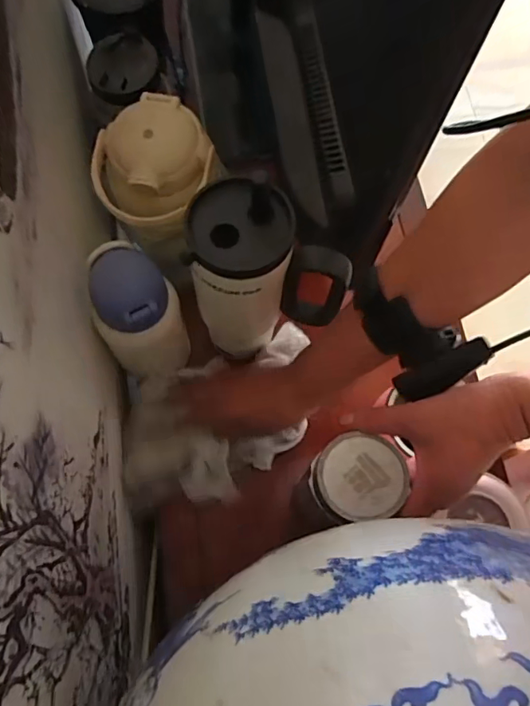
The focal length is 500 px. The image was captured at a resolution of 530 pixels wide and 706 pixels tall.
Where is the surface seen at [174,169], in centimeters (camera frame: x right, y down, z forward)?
(-7.7, -15.3, 42.3)

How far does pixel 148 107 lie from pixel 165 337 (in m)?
0.210

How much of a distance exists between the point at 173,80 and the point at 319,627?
2.351 feet

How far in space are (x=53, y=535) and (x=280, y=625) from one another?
177 millimetres

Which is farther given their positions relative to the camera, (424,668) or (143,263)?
(143,263)

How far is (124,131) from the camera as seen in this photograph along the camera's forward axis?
1.361 ft

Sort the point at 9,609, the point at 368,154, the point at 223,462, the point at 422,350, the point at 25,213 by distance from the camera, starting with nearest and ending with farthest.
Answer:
1. the point at 9,609
2. the point at 25,213
3. the point at 422,350
4. the point at 223,462
5. the point at 368,154

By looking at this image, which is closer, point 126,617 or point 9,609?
point 9,609

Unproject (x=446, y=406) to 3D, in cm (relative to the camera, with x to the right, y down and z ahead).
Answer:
(11.8, 3.6, 33.3)

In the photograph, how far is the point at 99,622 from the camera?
0.355 m

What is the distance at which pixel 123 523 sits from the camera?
1.529 feet

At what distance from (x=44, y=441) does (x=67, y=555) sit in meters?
0.079

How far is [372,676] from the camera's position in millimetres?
155

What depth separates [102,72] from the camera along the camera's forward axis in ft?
1.650

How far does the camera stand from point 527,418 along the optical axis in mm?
319

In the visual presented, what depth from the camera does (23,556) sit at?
0.251 meters

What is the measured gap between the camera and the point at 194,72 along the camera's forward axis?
69.9 centimetres

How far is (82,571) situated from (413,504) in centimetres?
23.4

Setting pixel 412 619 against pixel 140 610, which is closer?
pixel 412 619

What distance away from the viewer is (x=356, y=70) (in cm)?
55.1

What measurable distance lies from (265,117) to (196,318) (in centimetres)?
38.2

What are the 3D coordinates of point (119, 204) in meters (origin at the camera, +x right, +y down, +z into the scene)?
(-0.132, -0.134, 0.453)

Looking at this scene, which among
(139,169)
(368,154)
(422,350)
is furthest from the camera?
(368,154)
